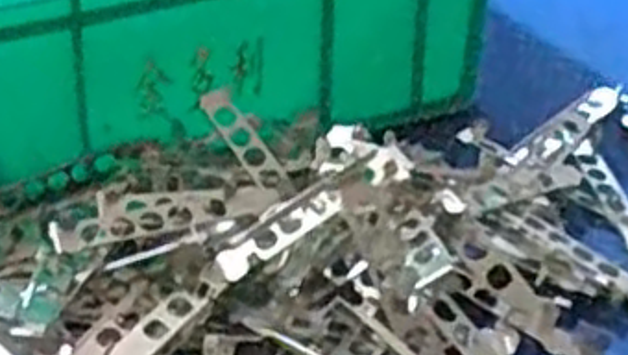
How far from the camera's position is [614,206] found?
0.707 m

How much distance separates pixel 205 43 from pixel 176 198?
4.64 inches

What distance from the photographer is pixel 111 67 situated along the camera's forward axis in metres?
0.674

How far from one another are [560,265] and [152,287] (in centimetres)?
21.8

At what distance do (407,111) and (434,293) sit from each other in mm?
223

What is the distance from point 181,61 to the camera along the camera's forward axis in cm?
69.5

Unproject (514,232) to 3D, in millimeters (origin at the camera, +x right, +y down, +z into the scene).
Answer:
(109, 30, 656)

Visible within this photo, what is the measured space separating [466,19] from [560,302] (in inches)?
8.78

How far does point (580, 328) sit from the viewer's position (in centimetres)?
61.3

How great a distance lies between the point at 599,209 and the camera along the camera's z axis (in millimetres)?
700

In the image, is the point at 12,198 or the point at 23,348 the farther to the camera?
the point at 12,198

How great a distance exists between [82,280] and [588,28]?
49.3 centimetres

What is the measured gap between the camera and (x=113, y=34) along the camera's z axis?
26.03 inches

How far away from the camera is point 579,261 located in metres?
0.647

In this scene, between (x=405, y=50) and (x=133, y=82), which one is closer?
(x=133, y=82)

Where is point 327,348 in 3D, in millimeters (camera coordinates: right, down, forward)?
(6, 83, 573)

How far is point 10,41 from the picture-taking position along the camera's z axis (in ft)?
2.052

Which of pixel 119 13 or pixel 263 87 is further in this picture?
pixel 263 87

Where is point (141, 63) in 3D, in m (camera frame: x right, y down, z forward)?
(-0.102, -0.067, 0.682)

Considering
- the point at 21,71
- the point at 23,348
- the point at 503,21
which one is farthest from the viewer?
the point at 503,21

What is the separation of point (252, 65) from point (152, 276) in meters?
0.174

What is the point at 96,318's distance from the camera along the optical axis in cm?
59.0

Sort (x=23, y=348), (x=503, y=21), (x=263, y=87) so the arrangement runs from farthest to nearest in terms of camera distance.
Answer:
(x=503, y=21) > (x=263, y=87) > (x=23, y=348)
